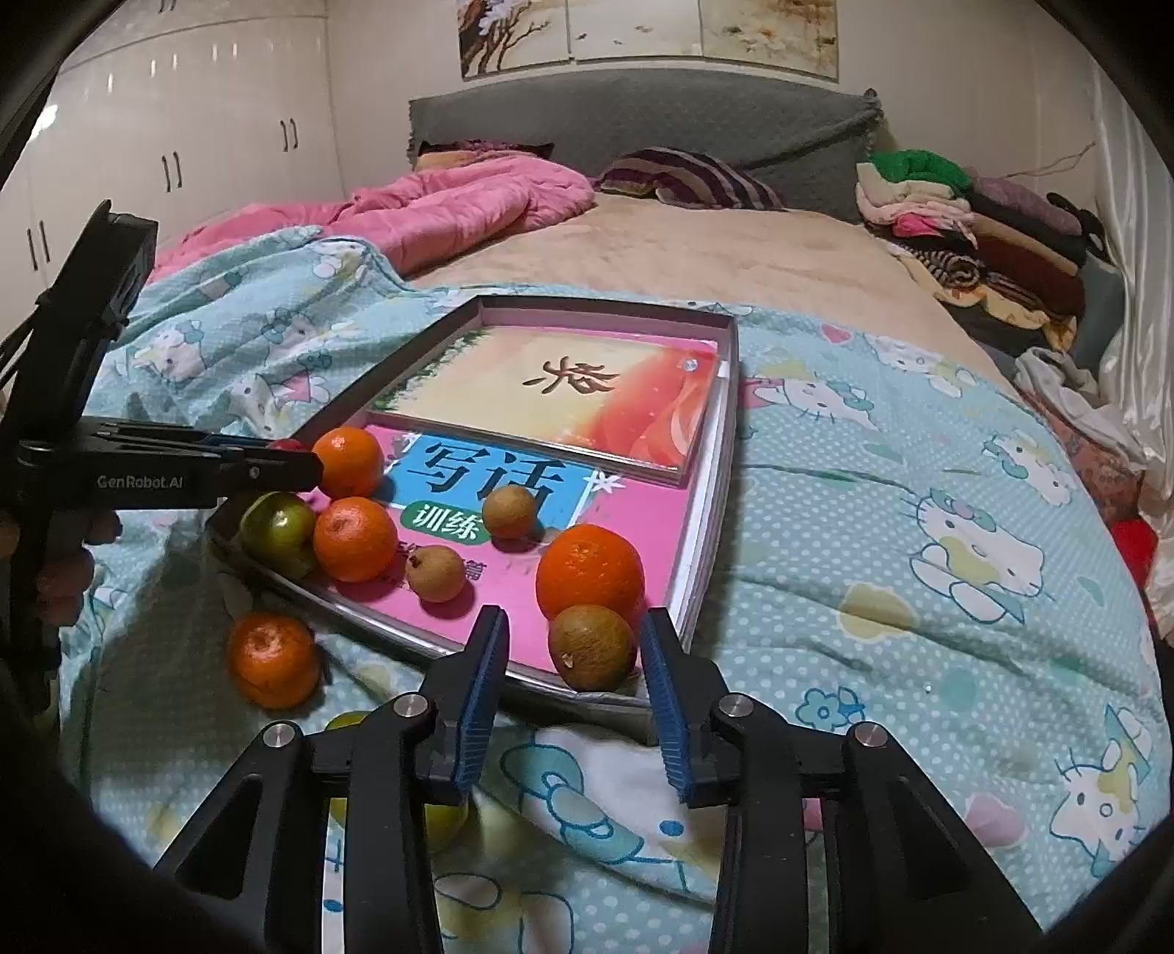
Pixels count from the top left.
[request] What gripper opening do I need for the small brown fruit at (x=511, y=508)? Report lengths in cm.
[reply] approx. 2.3 centimeters
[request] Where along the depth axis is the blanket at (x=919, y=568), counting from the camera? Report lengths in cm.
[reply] approx. 15.4 centimeters
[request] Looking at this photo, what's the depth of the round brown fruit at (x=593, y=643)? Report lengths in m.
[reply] approx. 0.119 meters
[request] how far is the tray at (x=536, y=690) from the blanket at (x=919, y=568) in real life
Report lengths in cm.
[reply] approx. 16.5 centimeters
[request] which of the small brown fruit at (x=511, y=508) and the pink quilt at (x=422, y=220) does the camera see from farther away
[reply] the pink quilt
